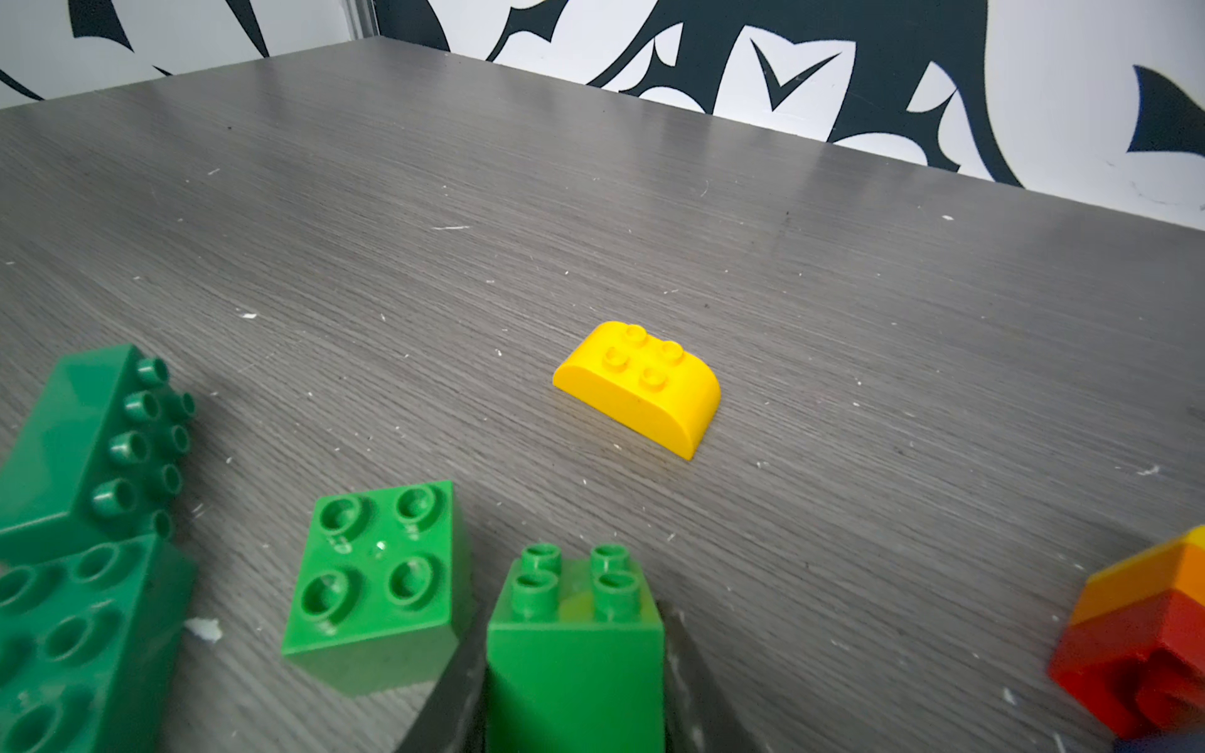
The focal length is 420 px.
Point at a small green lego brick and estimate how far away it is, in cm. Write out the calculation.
Pixel: (383, 597)
Endpoints: (361, 493), (387, 687)
Apparent size = √((387 - 361)² + (687 - 493)²) = 196 px
Real size ≈ 4.4 cm
Distance from the camera = focal length · real size / apparent size = 420 · 4.4 / 196 = 9.4 cm
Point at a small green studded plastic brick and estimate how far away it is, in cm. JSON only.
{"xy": [90, 477], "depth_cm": 10.7}
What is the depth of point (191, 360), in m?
0.18
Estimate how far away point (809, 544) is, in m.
0.14
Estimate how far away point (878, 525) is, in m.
0.14
